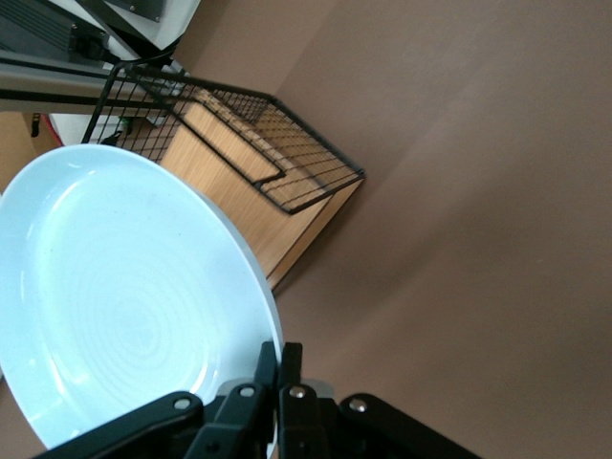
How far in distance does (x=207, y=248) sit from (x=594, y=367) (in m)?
0.480

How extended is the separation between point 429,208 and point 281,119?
0.207m

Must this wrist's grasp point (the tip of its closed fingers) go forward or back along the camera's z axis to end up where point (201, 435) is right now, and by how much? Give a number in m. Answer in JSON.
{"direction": "back", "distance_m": 0.072}

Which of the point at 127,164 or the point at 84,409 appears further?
the point at 84,409

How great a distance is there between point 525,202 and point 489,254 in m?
0.071

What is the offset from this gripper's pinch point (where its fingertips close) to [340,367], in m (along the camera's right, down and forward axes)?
(0.058, 0.141, 0.379)

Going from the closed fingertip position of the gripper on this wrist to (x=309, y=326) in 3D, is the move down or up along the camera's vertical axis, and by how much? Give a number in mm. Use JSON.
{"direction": "down", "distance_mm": 81}

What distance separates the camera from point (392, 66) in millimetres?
423

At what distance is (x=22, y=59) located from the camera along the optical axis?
34.8 centimetres

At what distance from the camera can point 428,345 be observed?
48.8 centimetres

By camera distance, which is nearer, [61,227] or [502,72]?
[61,227]

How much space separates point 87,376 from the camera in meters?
0.213

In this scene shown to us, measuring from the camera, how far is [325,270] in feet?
1.687

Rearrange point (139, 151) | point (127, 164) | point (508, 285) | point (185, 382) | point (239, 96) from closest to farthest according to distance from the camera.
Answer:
point (127, 164) → point (185, 382) → point (239, 96) → point (508, 285) → point (139, 151)

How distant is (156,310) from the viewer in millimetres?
189

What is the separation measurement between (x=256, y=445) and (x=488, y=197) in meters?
0.398

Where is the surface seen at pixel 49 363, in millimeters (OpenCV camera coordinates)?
(-150, 77, 212)

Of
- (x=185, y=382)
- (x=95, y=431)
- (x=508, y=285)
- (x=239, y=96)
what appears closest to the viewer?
(x=95, y=431)

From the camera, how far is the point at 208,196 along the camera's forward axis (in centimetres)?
35.5

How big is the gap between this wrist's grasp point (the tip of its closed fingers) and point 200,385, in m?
0.053

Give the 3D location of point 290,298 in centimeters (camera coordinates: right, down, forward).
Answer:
(-2.7, 10.0, 54.5)

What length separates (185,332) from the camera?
0.186 metres

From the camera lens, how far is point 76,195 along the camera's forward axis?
0.185 meters

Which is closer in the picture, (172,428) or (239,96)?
(172,428)

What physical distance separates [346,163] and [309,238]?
0.102 meters

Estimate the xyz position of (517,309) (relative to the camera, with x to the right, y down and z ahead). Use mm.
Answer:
(250, 94, 439)

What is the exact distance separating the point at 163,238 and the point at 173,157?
8.11 inches
